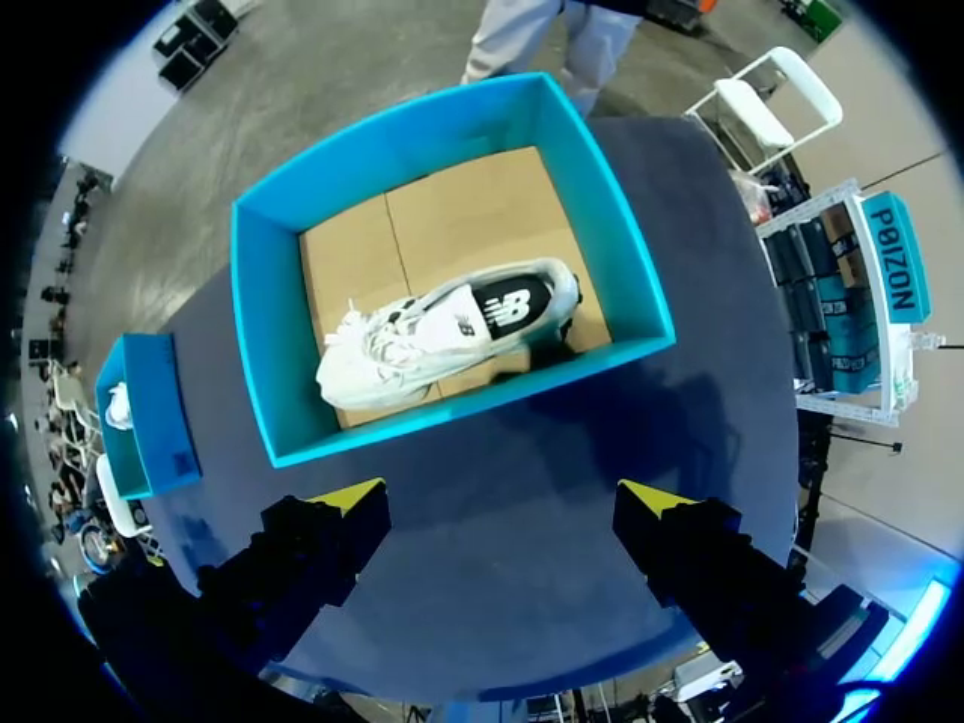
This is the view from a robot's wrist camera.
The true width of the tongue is 4 centimeters.
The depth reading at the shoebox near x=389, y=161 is 30 centimeters.
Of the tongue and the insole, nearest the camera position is the tongue.
